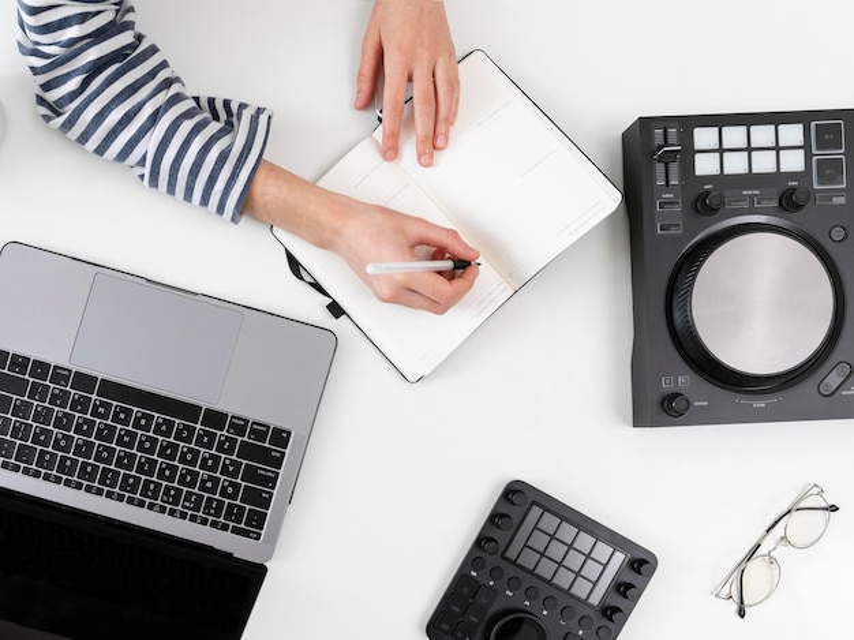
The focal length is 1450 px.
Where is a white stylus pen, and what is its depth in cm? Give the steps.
Pixel: (416, 266)
Edges: (366, 269), (479, 264)
Apparent span = √((479 - 366)² + (269 - 264)²) = 113 px
Actual span ≈ 10.2 cm
Distance = focal length · actual span / apparent span = 1450 · 10.2 / 113 = 130.9 cm
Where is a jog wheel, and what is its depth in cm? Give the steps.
Pixel: (755, 306)
Edges: (670, 326), (841, 285)
Apparent span = √((841 - 670)² + (326 - 285)²) = 176 px
Actual span ≈ 16.7 cm
Distance = focal length · actual span / apparent span = 1450 · 16.7 / 176 = 137.6 cm
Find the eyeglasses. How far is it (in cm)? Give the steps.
Pixel: (766, 564)
Edges: (731, 599), (823, 489)
Apparent span = √((823 - 731)² + (599 - 489)²) = 143 px
Actual span ≈ 14.3 cm
Distance = focal length · actual span / apparent span = 1450 · 14.3 / 143 = 145.0 cm
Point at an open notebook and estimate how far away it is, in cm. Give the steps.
Pixel: (472, 198)
Edges: (352, 318), (557, 127)
Apparent span = √((557 - 352)² + (318 - 127)²) = 280 px
Actual span ≈ 27.0 cm
Distance = focal length · actual span / apparent span = 1450 · 27.0 / 280 = 139.8 cm
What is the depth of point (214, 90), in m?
1.417
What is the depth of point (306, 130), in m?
1.423
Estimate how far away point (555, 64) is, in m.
1.441
